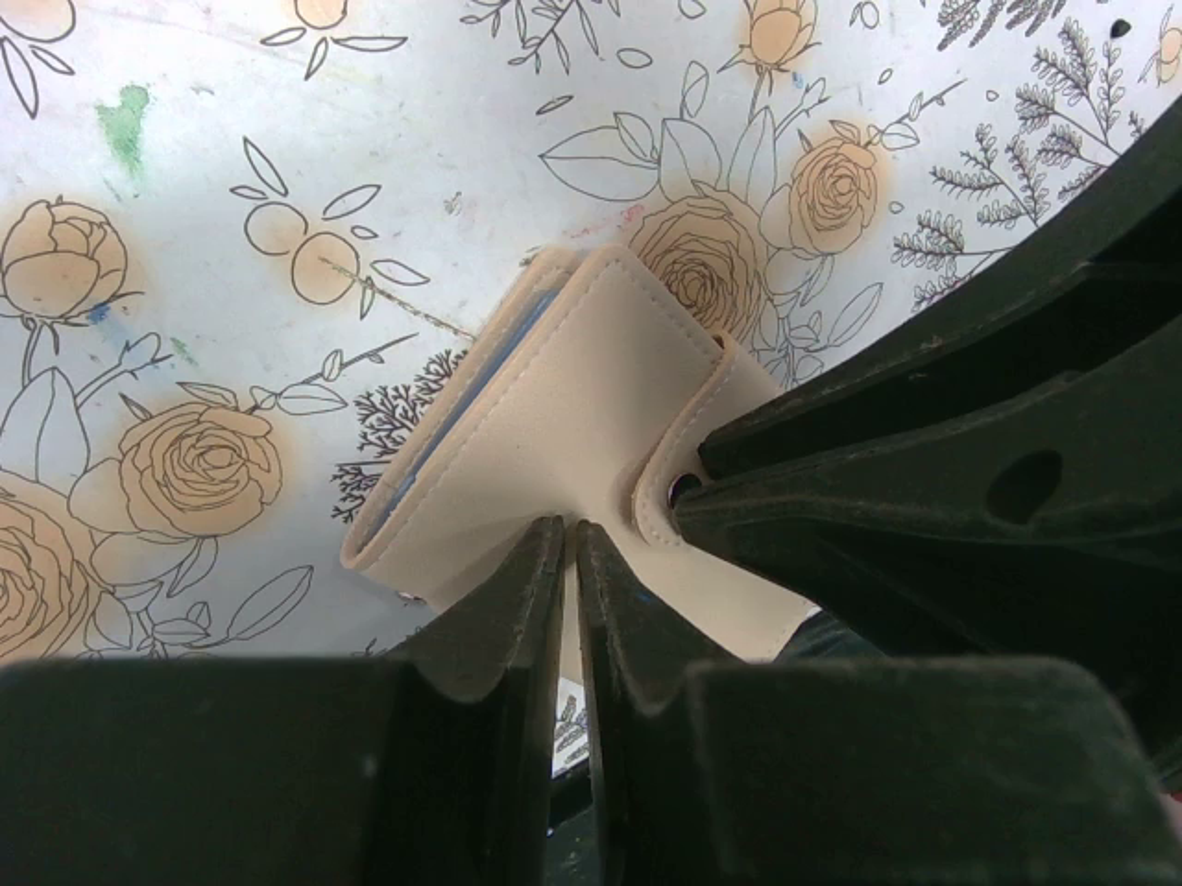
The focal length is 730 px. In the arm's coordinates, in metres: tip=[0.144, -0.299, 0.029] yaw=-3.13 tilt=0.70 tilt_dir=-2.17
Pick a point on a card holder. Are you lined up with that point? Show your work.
Card holder: at (584, 397)
Spot straight below the gripper: (567, 536)
Gap right in the image: about 0.003 m
Gap up in the image: about 0.029 m
Image right, in the arm's axes = (cos(yaw), sin(yaw)) = (cos(-3.13), sin(-3.13)) = (-1.000, -0.012)
Image up, in the arm's axes = (-sin(yaw), cos(yaw)) = (0.012, -1.000)
Move = gap right * image right + gap up * image up = 0.003 * (-1.000, -0.012) + 0.029 * (0.012, -1.000) = (-0.003, -0.029) m
Target = tip + move = (0.144, -0.299) + (-0.003, -0.029) = (0.141, -0.328) m
Distance to move = sqrt((-0.003)^2 + (-0.029)^2) = 0.029 m
Lined up (within 0.02 m)? 0.029 >= 0.02, so no
